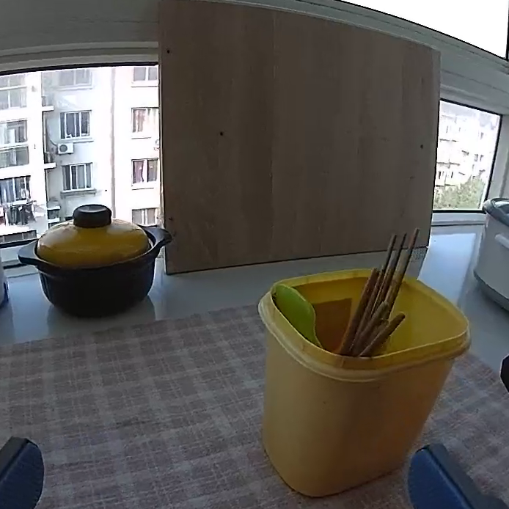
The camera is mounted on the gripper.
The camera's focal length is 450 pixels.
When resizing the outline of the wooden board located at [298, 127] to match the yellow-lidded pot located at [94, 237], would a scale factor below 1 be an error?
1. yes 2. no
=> 2
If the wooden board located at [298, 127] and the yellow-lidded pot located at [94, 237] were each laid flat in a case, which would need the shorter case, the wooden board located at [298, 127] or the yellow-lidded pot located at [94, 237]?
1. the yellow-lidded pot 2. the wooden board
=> 1
